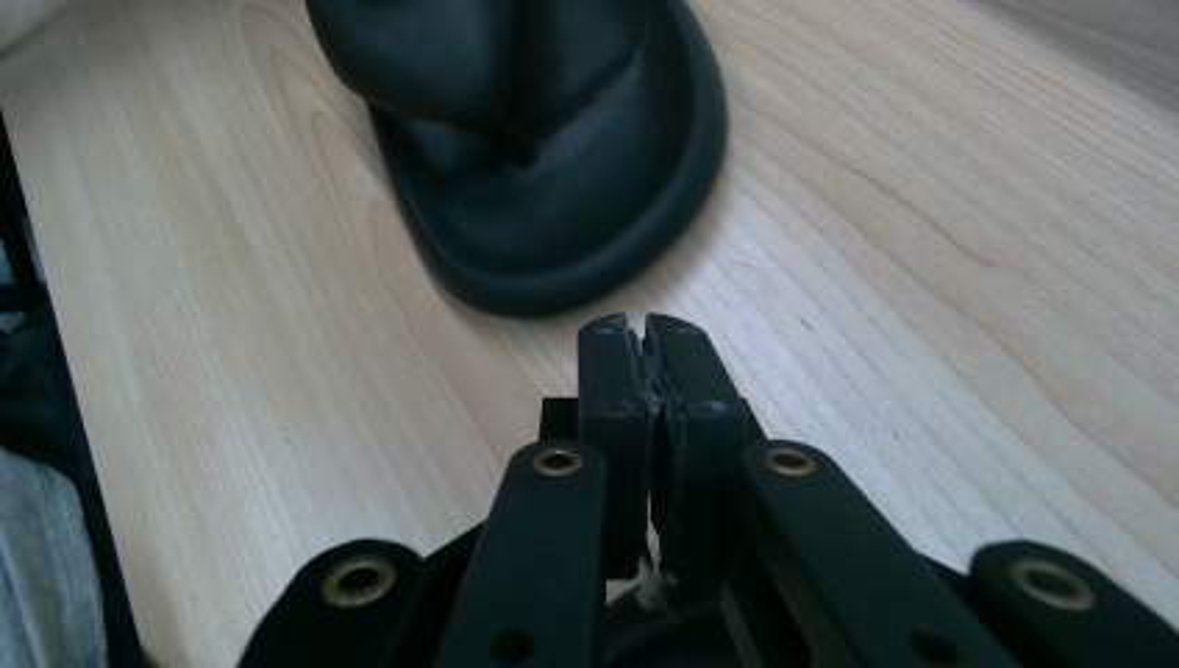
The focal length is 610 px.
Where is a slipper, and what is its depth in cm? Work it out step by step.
Location: (546, 101)
Edges: (385, 157), (721, 157)
Size in the image = 721 - 385 = 336 px
Actual size ≈ 11.6 cm
Distance from the camera = focal length · actual size / size in the image = 610 · 11.6 / 336 = 21.1 cm
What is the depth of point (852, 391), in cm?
15.8
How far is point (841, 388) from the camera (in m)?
0.159
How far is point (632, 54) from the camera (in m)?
0.205
